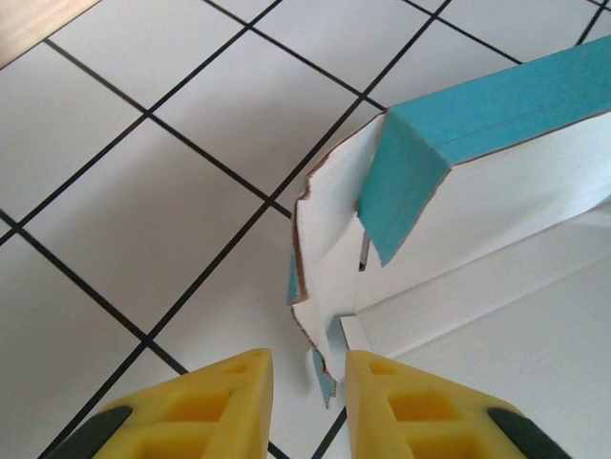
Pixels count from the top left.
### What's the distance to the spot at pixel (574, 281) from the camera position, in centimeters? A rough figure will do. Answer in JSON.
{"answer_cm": 22}

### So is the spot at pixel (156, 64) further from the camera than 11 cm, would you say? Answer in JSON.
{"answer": true}

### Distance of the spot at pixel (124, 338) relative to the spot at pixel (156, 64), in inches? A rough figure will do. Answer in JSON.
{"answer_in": 7}

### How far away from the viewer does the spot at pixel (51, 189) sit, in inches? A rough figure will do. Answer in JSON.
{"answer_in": 9}

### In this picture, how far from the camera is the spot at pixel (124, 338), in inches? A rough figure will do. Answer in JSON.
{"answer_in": 7}

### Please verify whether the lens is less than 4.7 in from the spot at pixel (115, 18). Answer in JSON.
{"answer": false}

